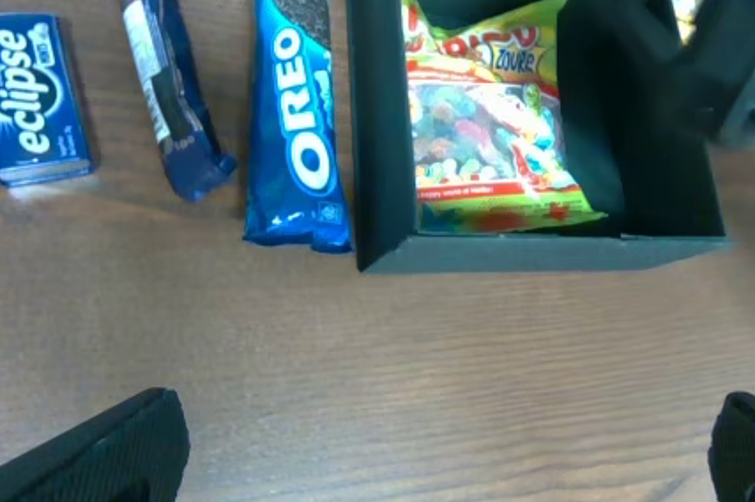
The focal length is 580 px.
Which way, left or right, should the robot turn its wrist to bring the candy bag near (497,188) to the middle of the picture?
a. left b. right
b

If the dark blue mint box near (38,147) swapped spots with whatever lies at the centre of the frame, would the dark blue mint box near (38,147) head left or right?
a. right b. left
a

